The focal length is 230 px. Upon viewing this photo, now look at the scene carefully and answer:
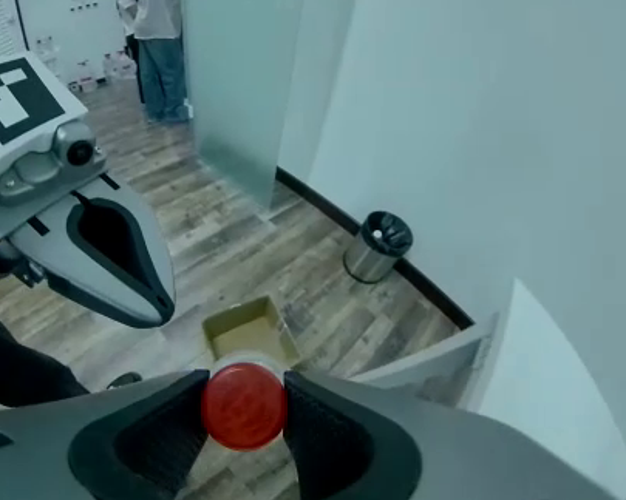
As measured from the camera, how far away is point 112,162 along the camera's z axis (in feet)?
4.370

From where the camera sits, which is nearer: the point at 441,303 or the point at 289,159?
the point at 441,303

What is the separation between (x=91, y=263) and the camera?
0.313 ft

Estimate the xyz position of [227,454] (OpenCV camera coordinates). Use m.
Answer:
(-0.259, 0.731, 0.624)

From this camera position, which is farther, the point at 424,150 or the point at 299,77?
the point at 299,77

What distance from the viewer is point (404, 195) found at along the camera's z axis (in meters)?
1.124

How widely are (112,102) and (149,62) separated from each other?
132.3 cm

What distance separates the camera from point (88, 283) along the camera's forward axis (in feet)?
0.294

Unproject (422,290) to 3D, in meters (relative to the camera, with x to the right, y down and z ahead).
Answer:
(0.622, 0.222, 1.304)

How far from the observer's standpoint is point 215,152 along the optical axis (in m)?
1.383

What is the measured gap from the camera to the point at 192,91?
119.2cm

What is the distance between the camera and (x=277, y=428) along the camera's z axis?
8.4 centimetres

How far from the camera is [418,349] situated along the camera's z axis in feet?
3.607

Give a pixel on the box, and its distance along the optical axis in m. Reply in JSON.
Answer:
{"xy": [244, 324], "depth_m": 0.928}

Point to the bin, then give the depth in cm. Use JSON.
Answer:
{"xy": [381, 244], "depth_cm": 104.0}

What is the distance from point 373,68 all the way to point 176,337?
1407 mm

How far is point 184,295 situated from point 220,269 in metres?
0.215

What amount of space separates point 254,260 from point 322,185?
2.036 ft
